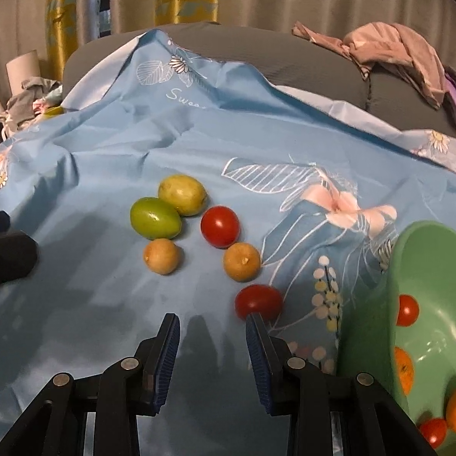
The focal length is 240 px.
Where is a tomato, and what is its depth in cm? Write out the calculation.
Pixel: (220, 227)
Edges: (204, 238), (236, 215)
Apparent span = sqrt((236 - 204)^2 + (238 - 215)^2) = 39 px
True span ≈ 3.0 cm
Distance = focal length * true span / apparent span = 240 * 3.0 / 39 = 18.5 cm
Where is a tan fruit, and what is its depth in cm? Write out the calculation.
Pixel: (241, 261)
Edges: (241, 242), (241, 282)
Apparent span = 282 - 242 = 40 px
True span ≈ 2.8 cm
Distance = focal length * true span / apparent span = 240 * 2.8 / 40 = 16.8 cm
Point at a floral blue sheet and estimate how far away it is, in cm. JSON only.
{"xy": [101, 303], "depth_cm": 15.4}
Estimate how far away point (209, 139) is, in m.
0.290
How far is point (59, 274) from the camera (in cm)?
16.5
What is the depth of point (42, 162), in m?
0.234
